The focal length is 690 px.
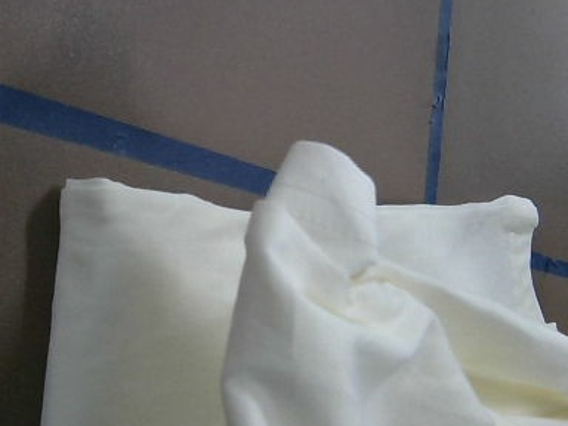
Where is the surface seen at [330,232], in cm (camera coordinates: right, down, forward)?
(1.2, 0.5, 18.6)

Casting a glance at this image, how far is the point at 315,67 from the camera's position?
26.4cm

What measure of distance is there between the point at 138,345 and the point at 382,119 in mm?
150

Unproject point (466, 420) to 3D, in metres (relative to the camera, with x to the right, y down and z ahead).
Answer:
(0.056, 0.064, 0.217)

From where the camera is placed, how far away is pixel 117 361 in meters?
0.194

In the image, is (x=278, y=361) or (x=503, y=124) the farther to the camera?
(x=503, y=124)

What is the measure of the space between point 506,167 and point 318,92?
0.501ft

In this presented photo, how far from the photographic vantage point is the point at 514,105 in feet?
1.247

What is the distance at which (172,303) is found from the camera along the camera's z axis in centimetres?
20.4

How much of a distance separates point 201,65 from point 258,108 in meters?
0.028

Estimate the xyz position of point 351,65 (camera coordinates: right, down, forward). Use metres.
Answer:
(0.027, -0.059, 0.280)

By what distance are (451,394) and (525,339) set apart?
6.3 cm

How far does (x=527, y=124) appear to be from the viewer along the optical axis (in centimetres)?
39.1

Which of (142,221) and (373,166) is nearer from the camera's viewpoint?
(142,221)

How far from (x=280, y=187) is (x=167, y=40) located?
0.066m

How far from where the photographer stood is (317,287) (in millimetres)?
183

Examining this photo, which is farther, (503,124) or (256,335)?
(503,124)

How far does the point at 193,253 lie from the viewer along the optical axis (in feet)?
0.695

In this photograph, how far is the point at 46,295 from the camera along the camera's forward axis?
0.182 meters

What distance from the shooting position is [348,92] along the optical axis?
0.278 metres

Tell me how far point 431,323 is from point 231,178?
79 mm

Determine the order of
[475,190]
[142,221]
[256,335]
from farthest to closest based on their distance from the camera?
[475,190], [142,221], [256,335]

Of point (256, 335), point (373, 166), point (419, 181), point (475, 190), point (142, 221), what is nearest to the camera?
point (256, 335)
